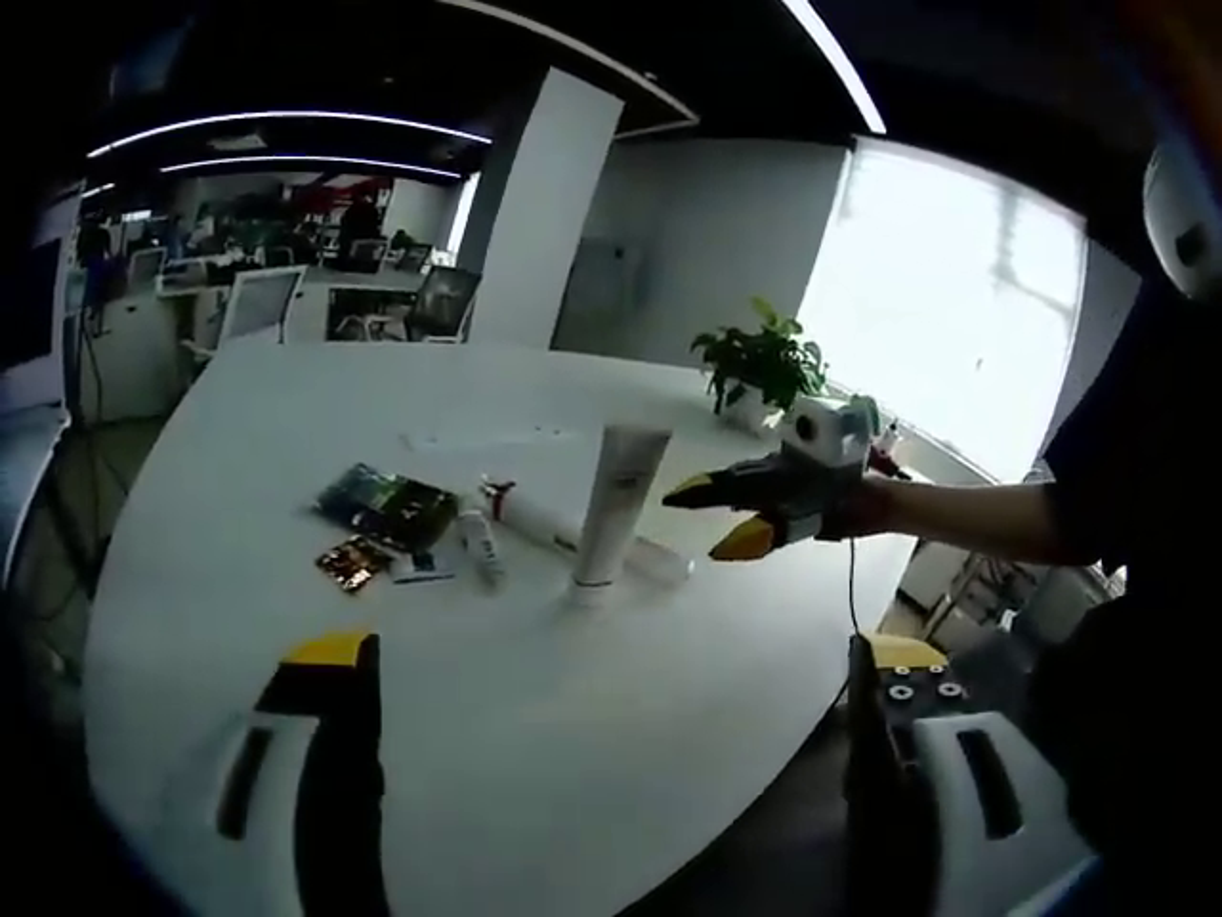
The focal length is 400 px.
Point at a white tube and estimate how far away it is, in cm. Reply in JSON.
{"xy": [634, 449], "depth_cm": 30.5}
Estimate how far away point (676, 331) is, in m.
3.071
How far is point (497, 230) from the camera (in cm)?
241.9
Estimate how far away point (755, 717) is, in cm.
29.1
